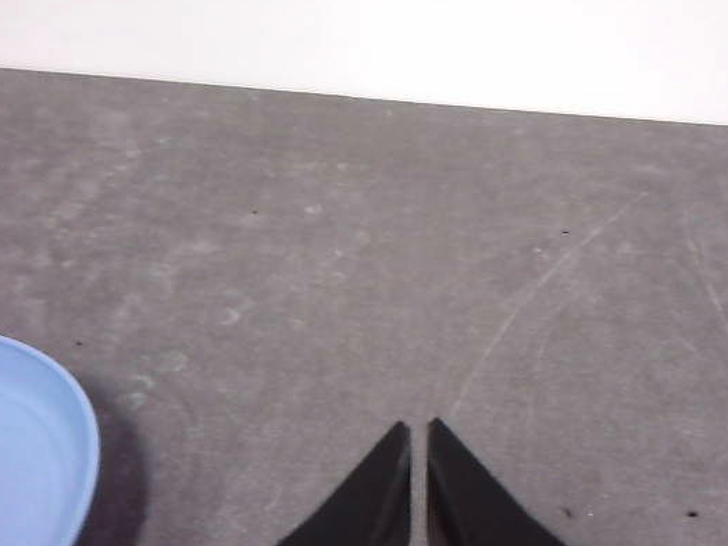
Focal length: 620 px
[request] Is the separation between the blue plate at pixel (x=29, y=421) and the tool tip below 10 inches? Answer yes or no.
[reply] yes
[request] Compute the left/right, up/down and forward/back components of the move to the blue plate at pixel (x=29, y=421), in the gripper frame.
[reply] left 6.3 inches, down 2.8 inches, forward 4.6 inches
